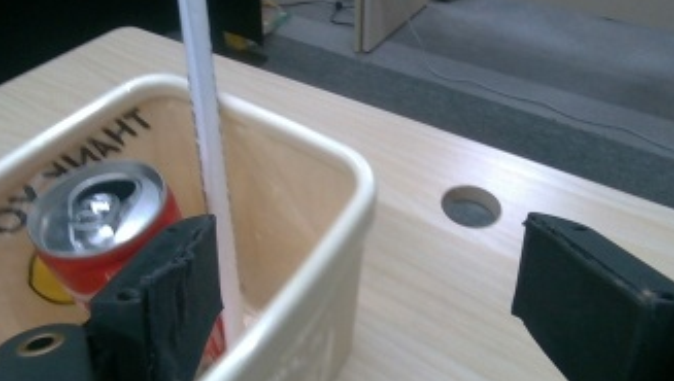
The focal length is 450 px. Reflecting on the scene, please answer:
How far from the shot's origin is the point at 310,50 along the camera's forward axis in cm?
192.2

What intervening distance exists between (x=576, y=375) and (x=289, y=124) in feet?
0.560

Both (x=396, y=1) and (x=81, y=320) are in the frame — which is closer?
(x=81, y=320)

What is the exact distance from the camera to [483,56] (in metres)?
1.884

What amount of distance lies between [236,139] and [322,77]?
1.581m

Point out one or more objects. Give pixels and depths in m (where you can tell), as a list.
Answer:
- long white handle [205, 116]
- red soda can [102, 217]: 0.177 m
- cream square tub [304, 301]: 0.160 m

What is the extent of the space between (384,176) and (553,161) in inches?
47.33

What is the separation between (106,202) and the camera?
0.183 meters

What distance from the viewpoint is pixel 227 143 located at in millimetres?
254

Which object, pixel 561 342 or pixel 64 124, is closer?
pixel 561 342

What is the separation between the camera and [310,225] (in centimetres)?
25.8

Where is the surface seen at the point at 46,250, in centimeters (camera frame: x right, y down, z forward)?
(-10.8, 2.2, 16.2)

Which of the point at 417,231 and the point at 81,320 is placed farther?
the point at 417,231

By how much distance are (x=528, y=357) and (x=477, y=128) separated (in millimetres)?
1343

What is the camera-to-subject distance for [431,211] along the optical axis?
38.3cm

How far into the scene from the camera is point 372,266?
0.340m

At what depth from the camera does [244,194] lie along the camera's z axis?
0.277 meters

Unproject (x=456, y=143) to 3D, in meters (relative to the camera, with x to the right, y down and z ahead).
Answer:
(0.118, -0.047, 0.448)
